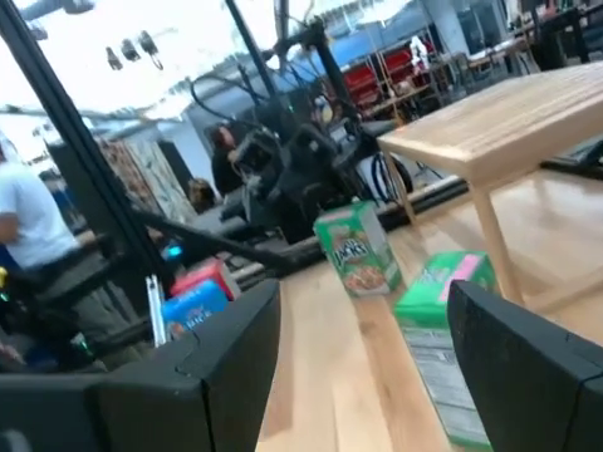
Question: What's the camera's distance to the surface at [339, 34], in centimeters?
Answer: 457.2 centimeters

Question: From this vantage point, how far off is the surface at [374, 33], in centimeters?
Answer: 454.8 centimeters

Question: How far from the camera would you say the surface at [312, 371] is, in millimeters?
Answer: 470 millimeters

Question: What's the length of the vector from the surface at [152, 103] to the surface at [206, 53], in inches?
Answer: 29.2 inches

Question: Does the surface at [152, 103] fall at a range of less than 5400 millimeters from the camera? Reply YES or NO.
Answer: YES

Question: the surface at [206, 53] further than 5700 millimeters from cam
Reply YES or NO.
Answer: NO

